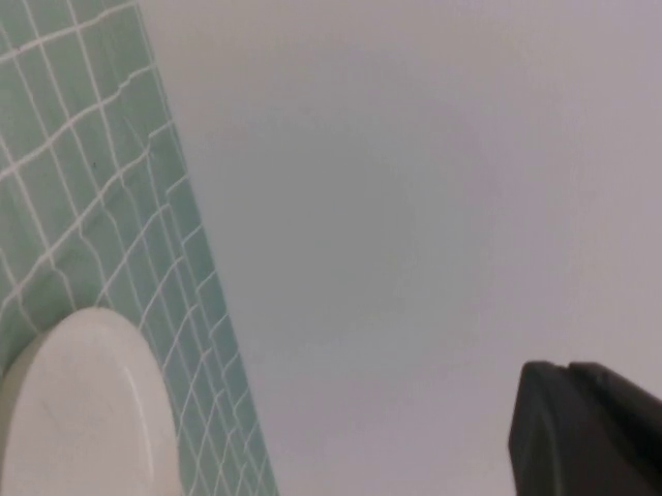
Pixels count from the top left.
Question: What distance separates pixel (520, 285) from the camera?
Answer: 52.8 centimetres

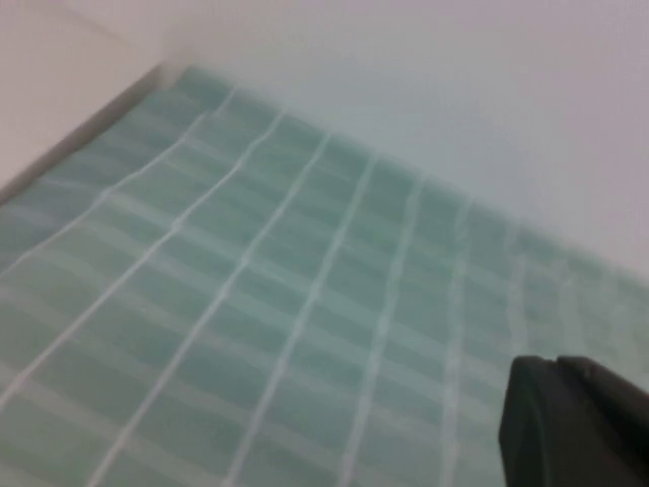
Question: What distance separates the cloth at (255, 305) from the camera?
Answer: 31.9 centimetres

